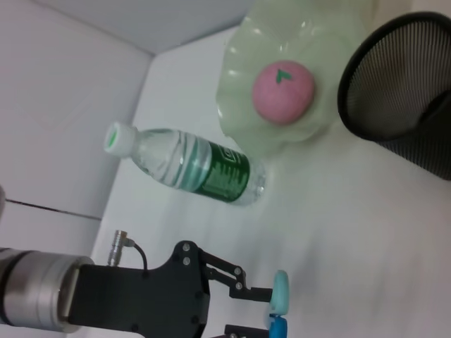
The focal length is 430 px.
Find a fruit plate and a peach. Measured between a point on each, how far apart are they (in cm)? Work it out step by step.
Fruit plate: pixel (310, 42), depth ~ 48.5 cm
Peach: pixel (283, 92), depth ~ 42.7 cm
Difference across the image ~ 7.6 cm
Depth difference = 48.5 - 42.7 = 5.8 cm
Distance = sqrt(difference across the image**2 + depth difference**2) = sqrt(7.6**2 + 5.8**2) = 9.6 cm
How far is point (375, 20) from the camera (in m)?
0.418
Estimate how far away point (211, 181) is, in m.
0.436
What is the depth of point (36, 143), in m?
0.776
